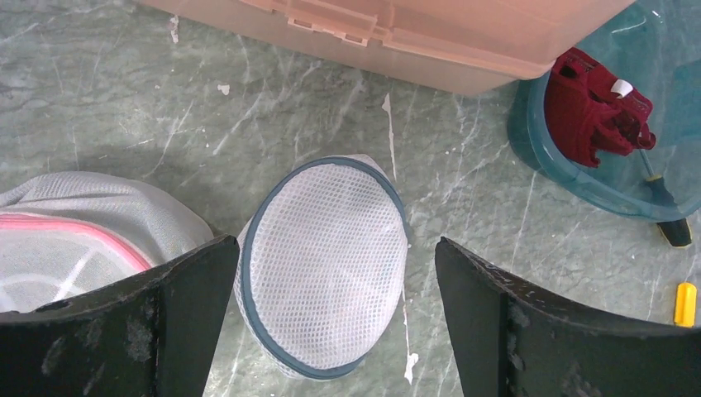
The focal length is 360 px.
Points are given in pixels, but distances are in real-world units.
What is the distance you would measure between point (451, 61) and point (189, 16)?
259 mm

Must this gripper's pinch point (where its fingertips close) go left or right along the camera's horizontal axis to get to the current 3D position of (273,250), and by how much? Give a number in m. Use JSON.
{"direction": "left", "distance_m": 0.045}

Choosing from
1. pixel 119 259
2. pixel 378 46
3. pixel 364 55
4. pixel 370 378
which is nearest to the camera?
pixel 119 259

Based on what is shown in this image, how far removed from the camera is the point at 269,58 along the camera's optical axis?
0.38 meters

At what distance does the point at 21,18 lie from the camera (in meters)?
0.33

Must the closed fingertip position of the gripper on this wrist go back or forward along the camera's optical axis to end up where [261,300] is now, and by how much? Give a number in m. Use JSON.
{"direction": "forward", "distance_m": 0.080}

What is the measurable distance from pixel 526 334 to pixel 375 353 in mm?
340

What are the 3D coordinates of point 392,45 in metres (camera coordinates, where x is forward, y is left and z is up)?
(0.299, -0.036, 0.131)

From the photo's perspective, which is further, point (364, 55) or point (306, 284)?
point (364, 55)

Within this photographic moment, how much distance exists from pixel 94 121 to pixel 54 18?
0.341 ft

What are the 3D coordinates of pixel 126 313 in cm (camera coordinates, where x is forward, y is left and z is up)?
(7.6, 4.8, -2.4)

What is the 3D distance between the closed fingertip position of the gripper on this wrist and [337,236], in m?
0.13

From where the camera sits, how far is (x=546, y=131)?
1.185 feet

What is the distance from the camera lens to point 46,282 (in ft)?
0.75

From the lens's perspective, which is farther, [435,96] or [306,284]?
[435,96]

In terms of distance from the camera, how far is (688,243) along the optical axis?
475 millimetres

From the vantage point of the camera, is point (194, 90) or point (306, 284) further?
point (194, 90)

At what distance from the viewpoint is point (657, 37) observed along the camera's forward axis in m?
0.51

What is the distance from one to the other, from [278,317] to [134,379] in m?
0.17

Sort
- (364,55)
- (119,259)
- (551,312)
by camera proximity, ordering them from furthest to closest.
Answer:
1. (364,55)
2. (119,259)
3. (551,312)

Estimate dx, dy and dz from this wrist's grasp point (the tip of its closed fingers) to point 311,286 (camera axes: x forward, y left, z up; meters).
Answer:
(0.118, 0.023, -0.047)

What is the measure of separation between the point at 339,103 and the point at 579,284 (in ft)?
1.25

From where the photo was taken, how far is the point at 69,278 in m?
0.23

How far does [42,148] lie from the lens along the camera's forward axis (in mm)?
324

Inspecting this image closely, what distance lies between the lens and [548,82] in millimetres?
389

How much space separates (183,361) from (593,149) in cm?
47.9

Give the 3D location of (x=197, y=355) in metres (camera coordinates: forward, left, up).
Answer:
(0.111, 0.048, -0.048)
